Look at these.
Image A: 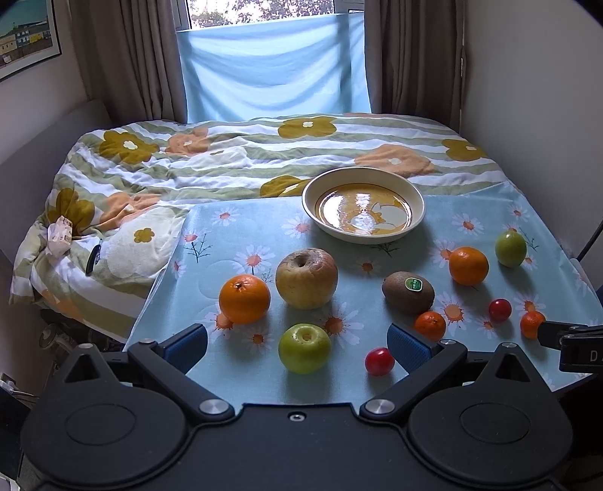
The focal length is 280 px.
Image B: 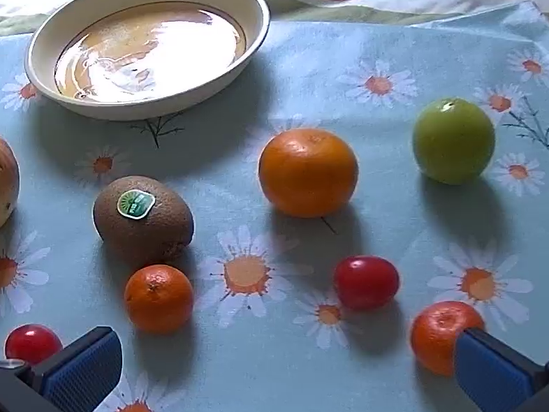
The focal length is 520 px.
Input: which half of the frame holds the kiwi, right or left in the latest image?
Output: left
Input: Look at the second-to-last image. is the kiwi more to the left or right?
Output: right
